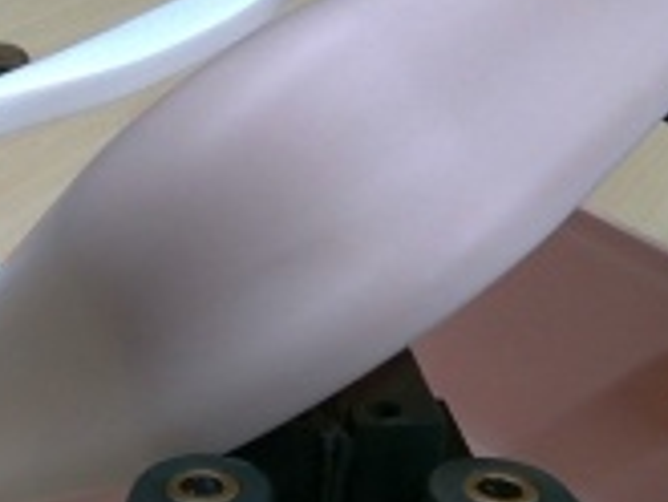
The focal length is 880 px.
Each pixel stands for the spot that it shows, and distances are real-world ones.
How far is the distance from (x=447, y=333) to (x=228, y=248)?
0.279m

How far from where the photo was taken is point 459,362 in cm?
35.1

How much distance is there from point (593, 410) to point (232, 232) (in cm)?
28.1

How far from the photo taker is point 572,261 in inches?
12.02

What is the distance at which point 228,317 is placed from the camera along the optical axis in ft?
0.256

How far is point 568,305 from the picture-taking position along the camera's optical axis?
31.4 cm

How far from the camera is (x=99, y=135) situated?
495 millimetres

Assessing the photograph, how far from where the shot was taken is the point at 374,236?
7.7 centimetres

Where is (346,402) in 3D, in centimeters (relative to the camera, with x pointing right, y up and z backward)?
(0.1, -1.5, -8.7)

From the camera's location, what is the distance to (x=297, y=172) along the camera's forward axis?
2.95 inches

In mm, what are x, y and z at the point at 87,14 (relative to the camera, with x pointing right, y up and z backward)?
(-169, 161, -593)

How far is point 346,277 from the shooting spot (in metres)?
0.077

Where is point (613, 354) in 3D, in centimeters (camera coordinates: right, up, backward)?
(9.5, -3.6, -31.4)

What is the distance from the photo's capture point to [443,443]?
85 millimetres
